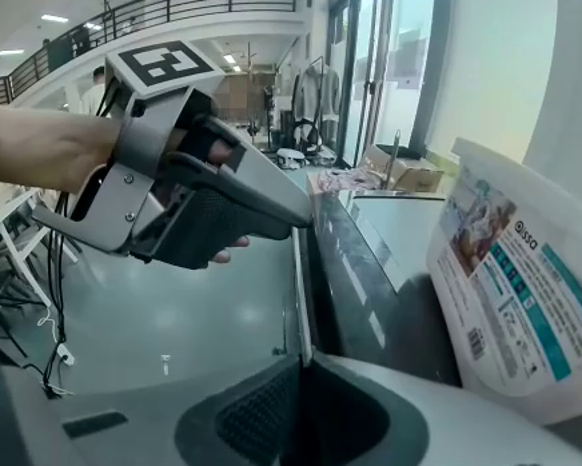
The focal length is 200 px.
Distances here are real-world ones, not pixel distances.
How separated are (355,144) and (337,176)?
1.491 m

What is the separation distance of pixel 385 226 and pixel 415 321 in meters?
0.104

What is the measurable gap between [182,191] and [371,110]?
232.5cm

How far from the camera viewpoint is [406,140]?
4.923 ft

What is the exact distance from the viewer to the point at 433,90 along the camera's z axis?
3.531 feet

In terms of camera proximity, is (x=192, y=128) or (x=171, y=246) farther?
(x=171, y=246)

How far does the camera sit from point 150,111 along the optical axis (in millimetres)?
90

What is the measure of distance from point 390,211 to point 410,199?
0.061m

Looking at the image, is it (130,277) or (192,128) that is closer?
(192,128)

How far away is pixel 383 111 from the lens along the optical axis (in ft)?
5.762

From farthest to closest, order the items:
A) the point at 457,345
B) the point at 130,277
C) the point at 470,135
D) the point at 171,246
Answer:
the point at 130,277
the point at 470,135
the point at 171,246
the point at 457,345

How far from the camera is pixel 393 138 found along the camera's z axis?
5.524ft

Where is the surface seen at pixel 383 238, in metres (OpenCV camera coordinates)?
(0.085, 0.004, 0.173)

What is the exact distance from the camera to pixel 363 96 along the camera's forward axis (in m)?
1.948

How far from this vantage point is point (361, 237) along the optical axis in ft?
0.572

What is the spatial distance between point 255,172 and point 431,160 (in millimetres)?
1643

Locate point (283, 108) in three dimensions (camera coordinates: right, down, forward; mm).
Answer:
(-163, -2362, 3563)

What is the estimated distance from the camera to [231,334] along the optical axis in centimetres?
92.8

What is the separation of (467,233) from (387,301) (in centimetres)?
6.8

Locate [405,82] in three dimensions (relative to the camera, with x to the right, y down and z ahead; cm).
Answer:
(92.5, -130.1, 135.1)

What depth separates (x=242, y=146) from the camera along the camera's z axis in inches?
4.77

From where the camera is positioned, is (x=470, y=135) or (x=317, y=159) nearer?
(x=470, y=135)

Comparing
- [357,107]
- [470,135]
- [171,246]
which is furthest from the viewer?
[357,107]
